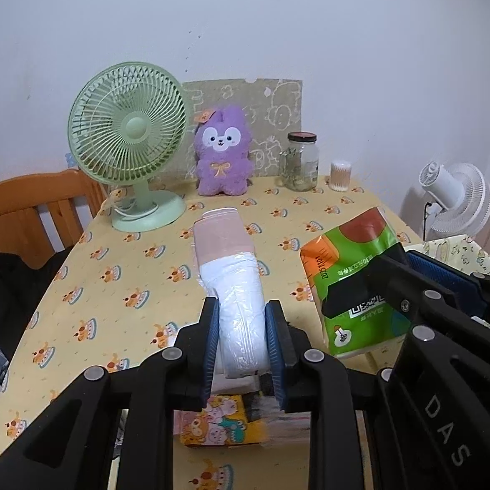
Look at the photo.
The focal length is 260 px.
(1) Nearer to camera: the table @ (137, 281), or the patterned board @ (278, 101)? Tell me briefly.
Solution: Looks like the table.
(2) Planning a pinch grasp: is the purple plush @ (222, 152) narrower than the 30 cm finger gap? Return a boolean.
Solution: True
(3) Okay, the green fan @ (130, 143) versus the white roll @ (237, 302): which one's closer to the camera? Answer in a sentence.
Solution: The closer one is the white roll.
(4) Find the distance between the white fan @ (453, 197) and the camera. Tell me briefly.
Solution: Roughly 59.7 cm from the viewpoint.
